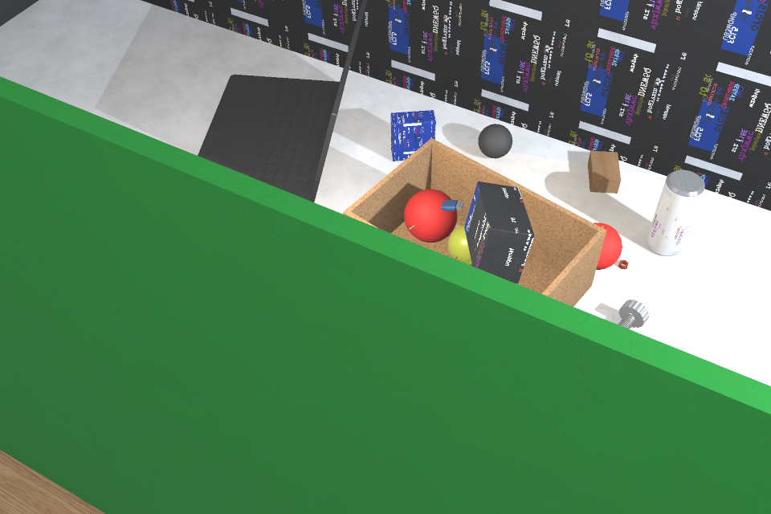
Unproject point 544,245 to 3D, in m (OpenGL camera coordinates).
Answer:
(0.232, 0.017, -1.231)

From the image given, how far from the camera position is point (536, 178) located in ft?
4.518

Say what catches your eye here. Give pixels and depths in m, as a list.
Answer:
- plug (451, 205): 1.214 m
- bolt (633, 314): 1.160 m

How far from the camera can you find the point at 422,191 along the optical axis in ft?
4.105

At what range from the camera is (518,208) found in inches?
44.51

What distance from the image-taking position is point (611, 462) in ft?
2.048

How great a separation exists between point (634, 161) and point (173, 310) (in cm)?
119.5

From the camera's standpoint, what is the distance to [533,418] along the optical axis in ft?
2.091

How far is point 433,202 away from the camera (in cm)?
122.9

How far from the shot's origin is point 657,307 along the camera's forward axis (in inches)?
47.27

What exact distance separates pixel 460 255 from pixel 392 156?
0.904ft

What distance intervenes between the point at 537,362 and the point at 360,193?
0.809m

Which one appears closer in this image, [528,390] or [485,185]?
[528,390]

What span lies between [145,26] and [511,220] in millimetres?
960

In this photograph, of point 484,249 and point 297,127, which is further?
point 297,127

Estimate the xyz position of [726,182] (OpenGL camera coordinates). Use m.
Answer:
(0.677, 0.148, -1.670)

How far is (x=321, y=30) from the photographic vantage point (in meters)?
1.943
